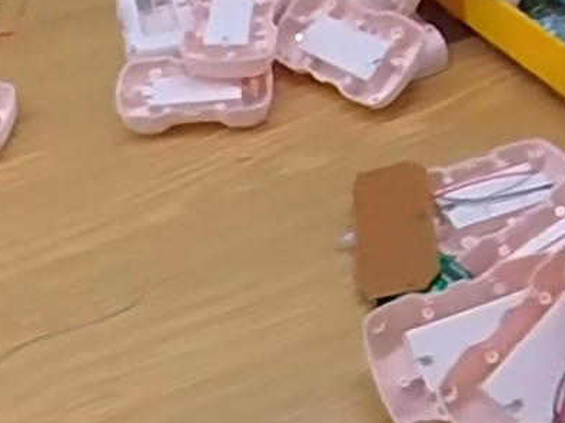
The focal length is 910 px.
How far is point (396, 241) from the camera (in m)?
0.416
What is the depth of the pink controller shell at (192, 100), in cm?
51.9
